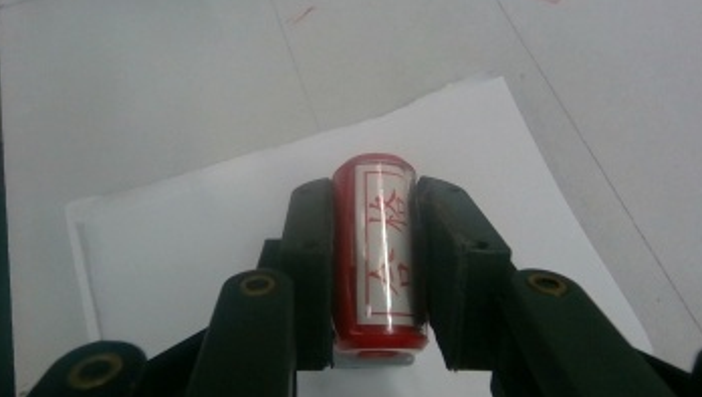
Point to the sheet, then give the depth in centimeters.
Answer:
(212, 242), 13.8 centimeters

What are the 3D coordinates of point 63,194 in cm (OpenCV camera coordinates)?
(-9.6, -0.1, 14.2)

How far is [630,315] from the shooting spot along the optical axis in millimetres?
139

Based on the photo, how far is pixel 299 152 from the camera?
0.495 ft

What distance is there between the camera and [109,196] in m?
0.142

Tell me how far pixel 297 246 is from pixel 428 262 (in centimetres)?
2.8

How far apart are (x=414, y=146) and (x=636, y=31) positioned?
0.376 ft

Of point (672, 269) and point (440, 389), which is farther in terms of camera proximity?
point (672, 269)

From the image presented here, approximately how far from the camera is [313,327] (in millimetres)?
77

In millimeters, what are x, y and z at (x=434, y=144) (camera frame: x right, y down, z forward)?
(29, -19, 152)

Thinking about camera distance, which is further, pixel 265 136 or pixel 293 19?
pixel 293 19

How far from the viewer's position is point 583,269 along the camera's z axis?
0.466ft

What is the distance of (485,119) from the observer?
0.155 m

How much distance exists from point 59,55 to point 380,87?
0.123 meters

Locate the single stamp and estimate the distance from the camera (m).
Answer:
(378,252), 0.088 m

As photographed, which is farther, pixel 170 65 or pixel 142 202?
pixel 170 65

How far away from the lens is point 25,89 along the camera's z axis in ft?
0.512

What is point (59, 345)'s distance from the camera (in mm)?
126

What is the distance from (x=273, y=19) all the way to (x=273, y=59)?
0.021 metres
